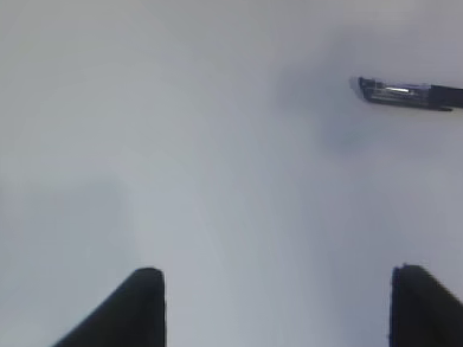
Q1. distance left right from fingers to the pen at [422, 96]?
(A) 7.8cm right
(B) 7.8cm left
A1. A

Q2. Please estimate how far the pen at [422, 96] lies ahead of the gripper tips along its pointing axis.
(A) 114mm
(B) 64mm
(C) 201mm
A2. C

